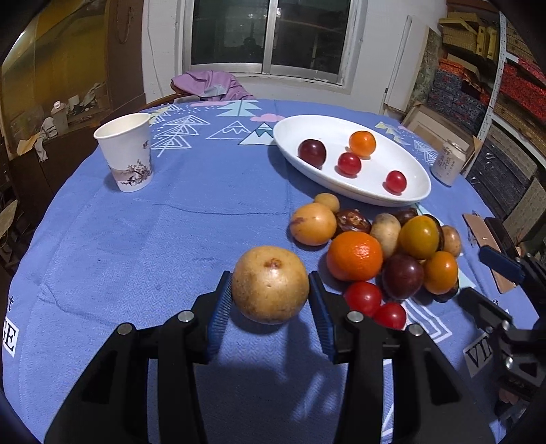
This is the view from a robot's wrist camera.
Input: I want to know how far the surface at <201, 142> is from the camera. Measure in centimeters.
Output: 31.5 cm
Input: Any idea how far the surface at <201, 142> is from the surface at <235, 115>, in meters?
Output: 0.144 m
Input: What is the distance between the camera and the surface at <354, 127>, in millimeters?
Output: 363 mm
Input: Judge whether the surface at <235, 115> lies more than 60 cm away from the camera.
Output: No
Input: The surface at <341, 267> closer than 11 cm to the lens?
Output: No
